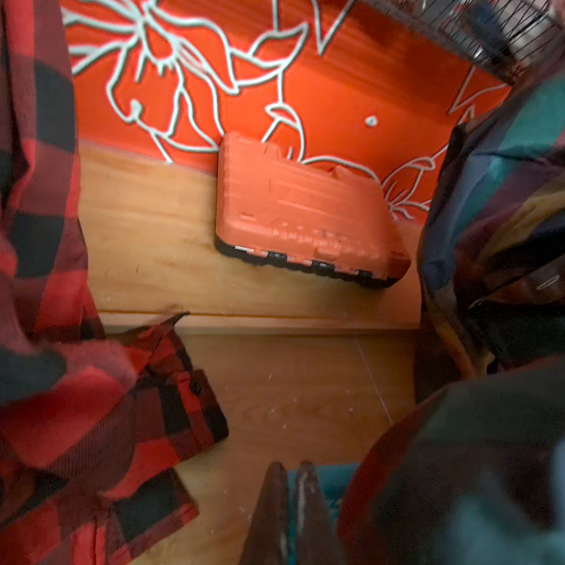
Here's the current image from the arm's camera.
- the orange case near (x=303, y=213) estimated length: 26.9 cm
